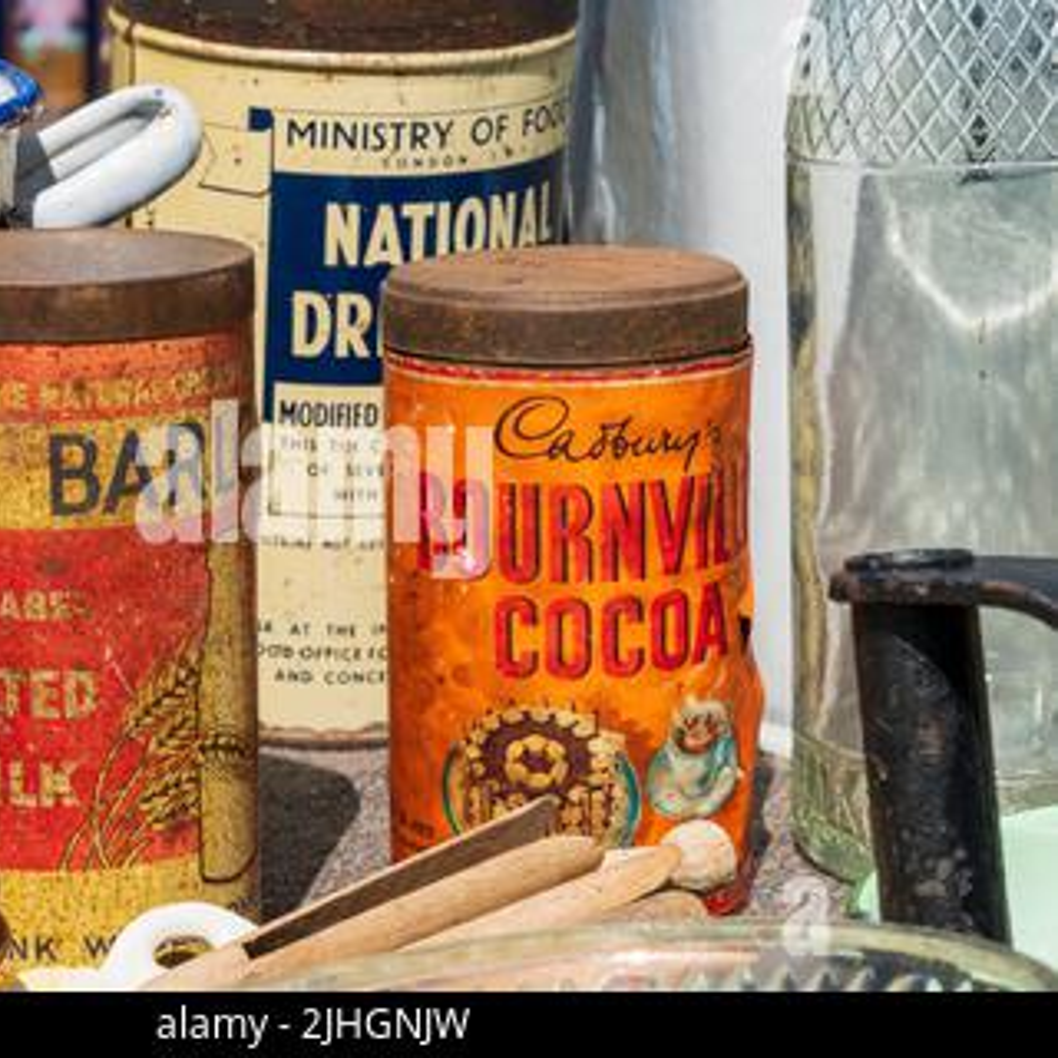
Prompt: Can you estimate how far the rusty metal tin near (x=77, y=563) is from the printed label near (x=322, y=305)? Give it in cm.
Response: 21.1 centimeters

Prompt: how far away is the rusty metal tin near (x=77, y=563) from the camera in this shot
Give it in cm.
Response: 110.7 centimeters

Prompt: In terms of distance to the camera, which is greater: the printed label near (x=322, y=305) or the metal lid near (x=61, y=285)?
Response: the printed label

